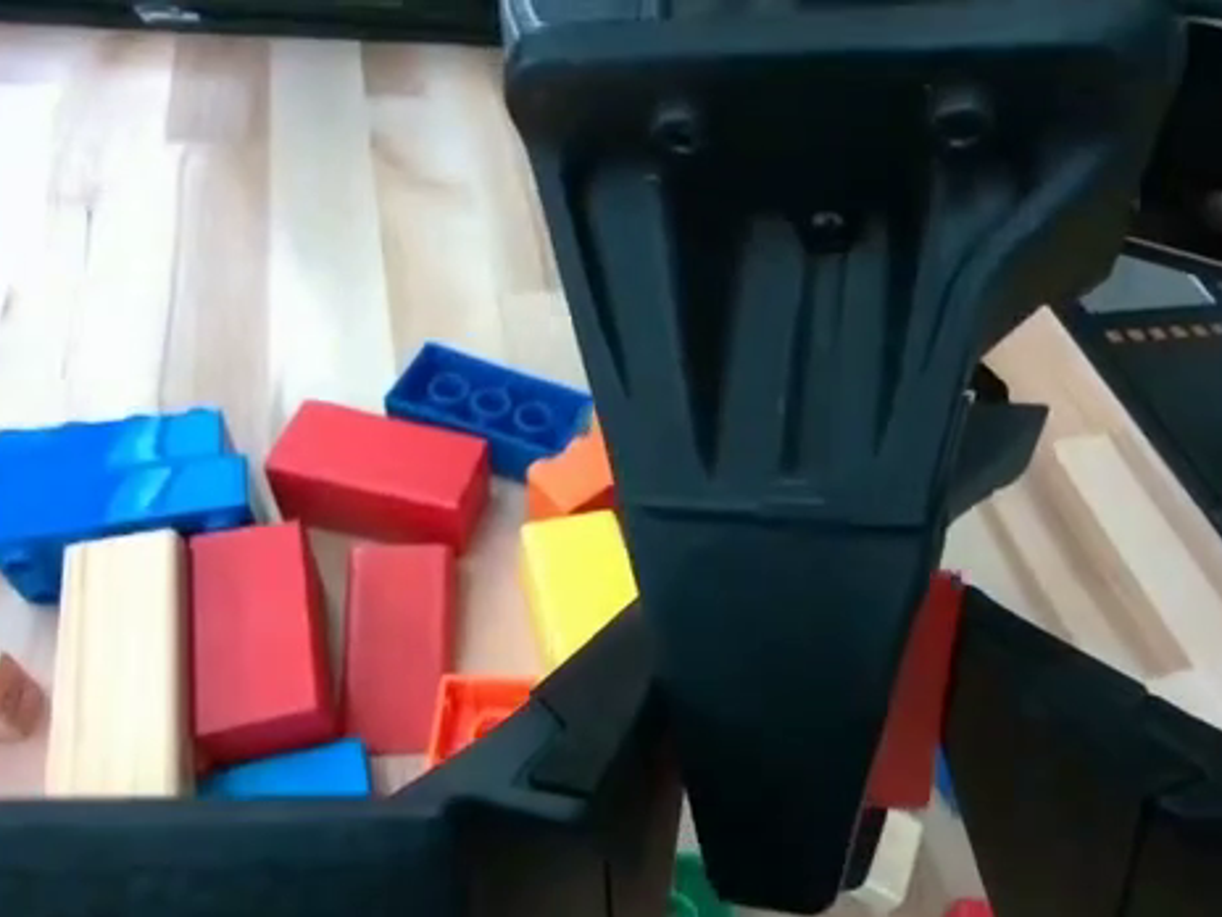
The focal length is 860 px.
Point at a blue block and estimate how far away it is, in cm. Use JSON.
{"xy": [325, 773], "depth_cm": 21.8}
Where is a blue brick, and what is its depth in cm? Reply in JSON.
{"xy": [48, 504], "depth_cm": 23.1}
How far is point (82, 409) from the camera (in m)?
0.288
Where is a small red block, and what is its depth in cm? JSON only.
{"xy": [377, 475], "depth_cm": 26.1}
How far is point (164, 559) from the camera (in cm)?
22.1
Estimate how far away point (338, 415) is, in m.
0.271
